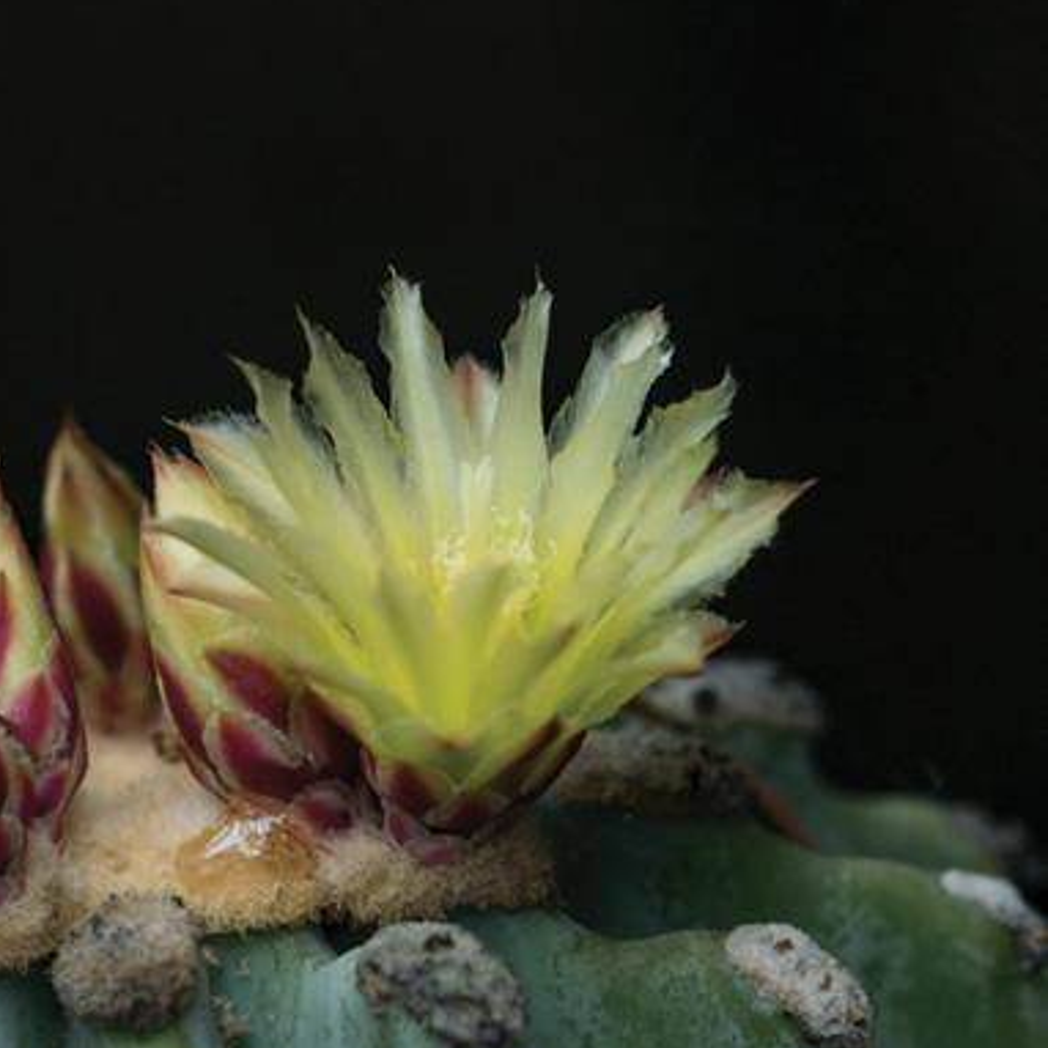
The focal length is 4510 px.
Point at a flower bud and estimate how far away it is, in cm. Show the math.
Location: (237, 679)
Endpoints: (155, 454), (322, 829)
Size in pixels = √((322 − 155)² + (829 − 454)²) = 411 px
Real size ≈ 1.7 cm
Depth = focal length × real size ÷ size in pixels = 4510 × 1.7 ÷ 411 = 18.7 cm
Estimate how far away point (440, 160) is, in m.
0.242
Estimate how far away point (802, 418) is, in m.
0.246
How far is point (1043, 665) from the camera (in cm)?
25.2
